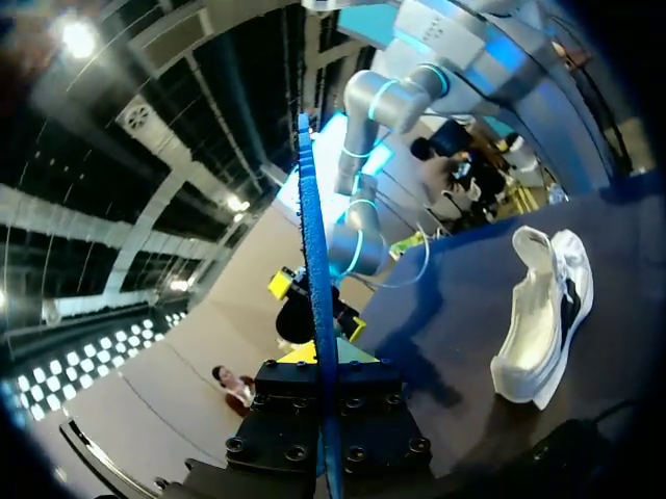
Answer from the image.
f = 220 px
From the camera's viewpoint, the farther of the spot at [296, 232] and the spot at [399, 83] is the spot at [296, 232].
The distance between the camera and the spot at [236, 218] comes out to 6.2 meters.
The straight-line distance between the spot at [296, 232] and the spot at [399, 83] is 2.1 meters.
